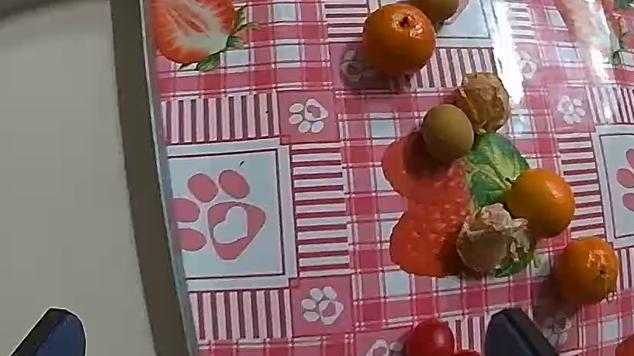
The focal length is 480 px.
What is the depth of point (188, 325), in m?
0.214
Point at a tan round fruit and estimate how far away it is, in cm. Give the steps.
Pixel: (448, 133)
Endpoints: (434, 107), (459, 157)
Apparent size = sqrt((459 - 434)**2 + (157 - 107)**2) = 56 px
Actual size ~ 2.7 cm
Depth = focal length * actual size / apparent size = 480 * 2.7 / 56 = 23.1 cm
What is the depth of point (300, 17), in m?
0.257
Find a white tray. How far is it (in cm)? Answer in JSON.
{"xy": [8, 182], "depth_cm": 23.5}
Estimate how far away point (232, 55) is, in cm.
25.3
